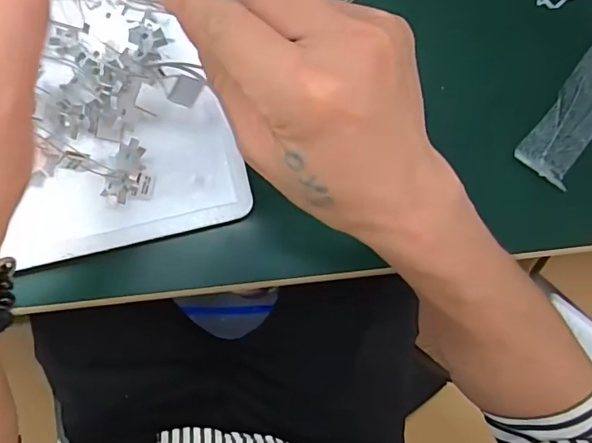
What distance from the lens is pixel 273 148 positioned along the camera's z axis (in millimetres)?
184

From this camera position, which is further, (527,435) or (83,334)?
(83,334)

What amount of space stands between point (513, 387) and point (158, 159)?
0.826 feet

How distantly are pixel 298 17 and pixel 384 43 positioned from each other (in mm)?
32

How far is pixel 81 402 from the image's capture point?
485 mm

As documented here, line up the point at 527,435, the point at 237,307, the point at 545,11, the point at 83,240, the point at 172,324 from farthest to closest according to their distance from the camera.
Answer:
1. the point at 237,307
2. the point at 172,324
3. the point at 545,11
4. the point at 527,435
5. the point at 83,240

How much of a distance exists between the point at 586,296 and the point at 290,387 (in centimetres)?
101.8

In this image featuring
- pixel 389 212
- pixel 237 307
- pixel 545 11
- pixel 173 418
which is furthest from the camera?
pixel 237 307

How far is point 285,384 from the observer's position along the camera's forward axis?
48.7 cm

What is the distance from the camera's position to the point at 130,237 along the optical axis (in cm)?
28.8

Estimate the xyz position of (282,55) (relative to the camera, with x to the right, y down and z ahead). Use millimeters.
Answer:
(-5, -56, 158)

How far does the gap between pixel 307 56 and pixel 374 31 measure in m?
0.03

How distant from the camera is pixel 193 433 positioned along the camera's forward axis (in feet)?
1.36

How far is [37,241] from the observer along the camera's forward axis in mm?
274

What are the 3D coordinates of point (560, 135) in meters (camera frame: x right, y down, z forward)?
(0.185, -0.062, 0.347)

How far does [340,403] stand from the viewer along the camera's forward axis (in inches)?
18.91

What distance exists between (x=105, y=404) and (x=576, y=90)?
1.661 feet

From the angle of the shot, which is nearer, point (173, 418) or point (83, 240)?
point (83, 240)

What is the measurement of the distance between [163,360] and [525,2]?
1.515 feet

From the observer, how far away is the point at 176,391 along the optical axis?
48.1 cm

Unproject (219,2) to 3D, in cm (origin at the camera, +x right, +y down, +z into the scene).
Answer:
(-2.9, -8.1, 16.9)

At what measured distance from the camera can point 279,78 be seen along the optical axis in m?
0.16

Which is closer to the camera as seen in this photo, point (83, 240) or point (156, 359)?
point (83, 240)
